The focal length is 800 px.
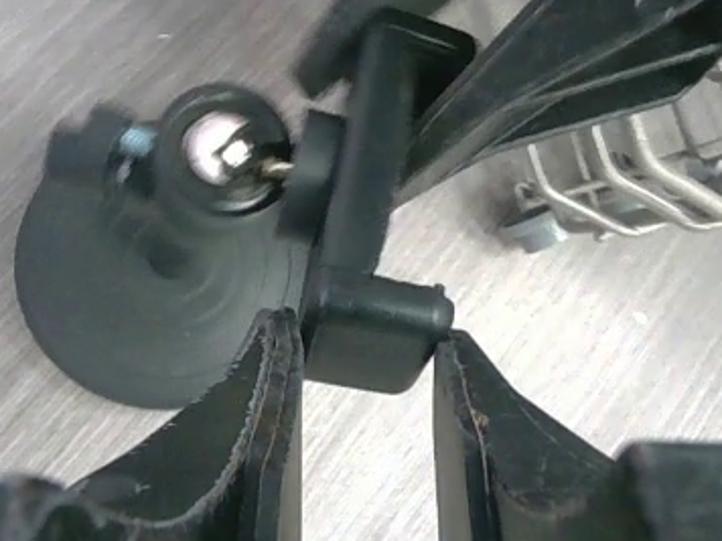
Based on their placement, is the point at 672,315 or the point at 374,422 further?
the point at 672,315

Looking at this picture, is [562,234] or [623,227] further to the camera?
[562,234]

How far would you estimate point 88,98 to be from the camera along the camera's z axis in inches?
12.43

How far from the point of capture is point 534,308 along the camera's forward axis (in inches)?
14.37

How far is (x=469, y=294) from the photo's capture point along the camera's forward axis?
357 mm

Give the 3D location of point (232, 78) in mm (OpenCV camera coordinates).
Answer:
(-53, -81, 331)

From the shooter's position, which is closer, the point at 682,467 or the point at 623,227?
the point at 682,467

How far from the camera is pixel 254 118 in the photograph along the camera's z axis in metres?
0.154

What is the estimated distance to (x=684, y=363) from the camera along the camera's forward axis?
38.6 centimetres

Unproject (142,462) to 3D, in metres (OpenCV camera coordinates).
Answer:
(-0.022, 0.019, 0.082)

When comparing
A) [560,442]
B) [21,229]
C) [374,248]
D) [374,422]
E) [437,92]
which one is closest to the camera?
[560,442]

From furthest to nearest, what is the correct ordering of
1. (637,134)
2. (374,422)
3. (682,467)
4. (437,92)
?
(374,422), (637,134), (437,92), (682,467)

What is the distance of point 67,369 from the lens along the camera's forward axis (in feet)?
0.973

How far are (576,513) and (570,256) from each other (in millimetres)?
340

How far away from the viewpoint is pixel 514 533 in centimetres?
6.2

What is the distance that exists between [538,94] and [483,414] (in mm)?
77

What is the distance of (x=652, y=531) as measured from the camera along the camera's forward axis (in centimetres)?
3.6

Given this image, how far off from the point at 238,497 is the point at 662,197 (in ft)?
0.617

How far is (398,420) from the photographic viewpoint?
1.134ft

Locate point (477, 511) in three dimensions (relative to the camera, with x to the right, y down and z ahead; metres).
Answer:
(0.012, 0.024, 0.081)

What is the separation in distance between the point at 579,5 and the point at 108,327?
0.729 feet

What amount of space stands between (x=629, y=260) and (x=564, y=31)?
0.266 m

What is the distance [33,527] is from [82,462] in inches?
11.71
